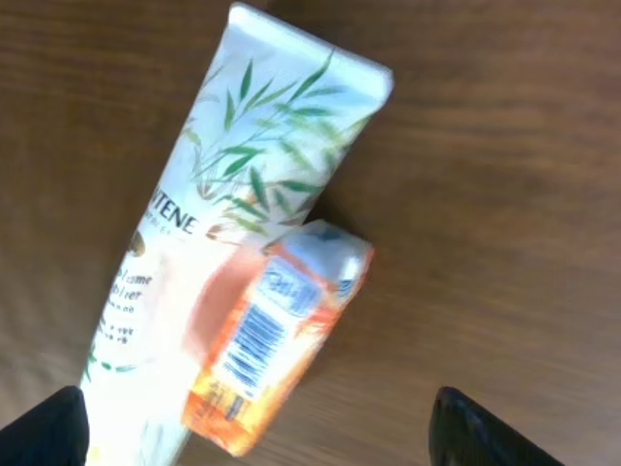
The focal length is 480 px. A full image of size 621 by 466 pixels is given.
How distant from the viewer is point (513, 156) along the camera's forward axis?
16.4 centimetres

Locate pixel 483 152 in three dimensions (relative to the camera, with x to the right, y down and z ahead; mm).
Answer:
(57, -27, 166)

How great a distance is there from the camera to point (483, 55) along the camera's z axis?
0.162m

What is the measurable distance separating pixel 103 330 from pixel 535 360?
0.490 ft

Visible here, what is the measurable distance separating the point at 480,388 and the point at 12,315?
0.243 metres

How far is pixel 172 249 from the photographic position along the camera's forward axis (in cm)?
15.3

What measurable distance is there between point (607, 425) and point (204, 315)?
137mm

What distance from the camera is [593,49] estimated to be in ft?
0.503

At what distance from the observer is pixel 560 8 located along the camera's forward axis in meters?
0.154

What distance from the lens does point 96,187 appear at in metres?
0.222

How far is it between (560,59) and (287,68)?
0.084 metres

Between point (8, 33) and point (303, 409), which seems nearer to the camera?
point (303, 409)

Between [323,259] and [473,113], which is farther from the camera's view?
[473,113]

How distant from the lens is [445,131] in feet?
0.554

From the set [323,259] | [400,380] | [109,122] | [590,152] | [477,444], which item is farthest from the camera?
[109,122]

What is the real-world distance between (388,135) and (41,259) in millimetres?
189

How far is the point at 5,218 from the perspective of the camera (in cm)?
24.5

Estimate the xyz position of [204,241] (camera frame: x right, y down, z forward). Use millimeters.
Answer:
(-35, 3, 153)

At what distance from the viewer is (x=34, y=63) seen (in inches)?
8.83

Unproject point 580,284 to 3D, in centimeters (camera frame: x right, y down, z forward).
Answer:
(8.5, 1.6, 16.2)

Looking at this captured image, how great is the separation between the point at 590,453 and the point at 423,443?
0.174 feet

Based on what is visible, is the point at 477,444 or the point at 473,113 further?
the point at 473,113

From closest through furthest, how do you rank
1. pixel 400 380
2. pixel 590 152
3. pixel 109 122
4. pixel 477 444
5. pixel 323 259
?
1. pixel 477 444
2. pixel 323 259
3. pixel 590 152
4. pixel 400 380
5. pixel 109 122
